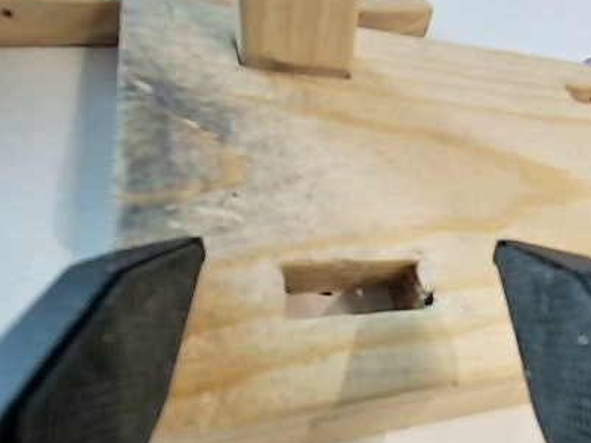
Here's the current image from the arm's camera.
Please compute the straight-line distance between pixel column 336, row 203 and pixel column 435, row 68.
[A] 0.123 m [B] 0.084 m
B
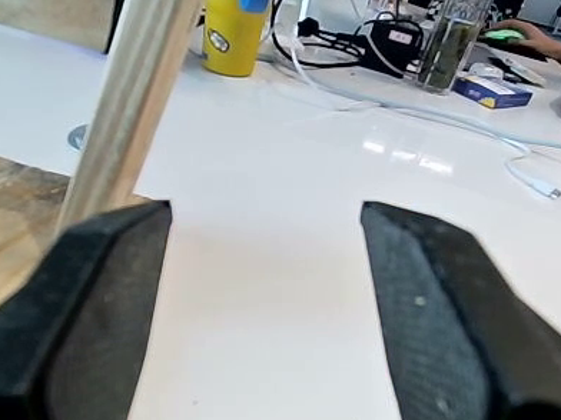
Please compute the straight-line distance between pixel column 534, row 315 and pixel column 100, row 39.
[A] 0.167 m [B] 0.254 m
A
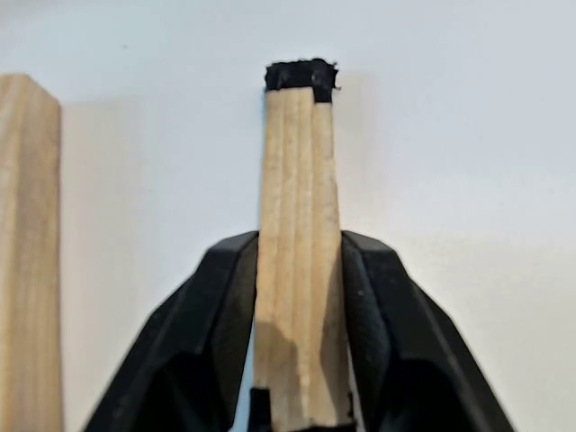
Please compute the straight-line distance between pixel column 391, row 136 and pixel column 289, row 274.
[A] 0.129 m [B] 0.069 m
B
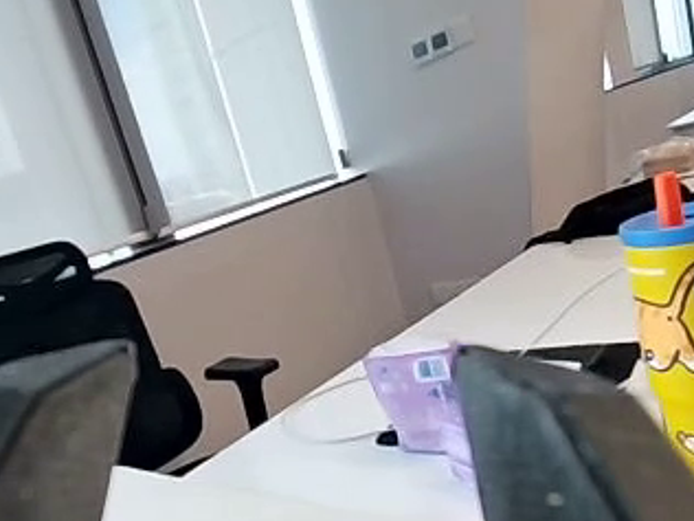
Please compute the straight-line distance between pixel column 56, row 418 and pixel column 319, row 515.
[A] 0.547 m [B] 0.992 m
A
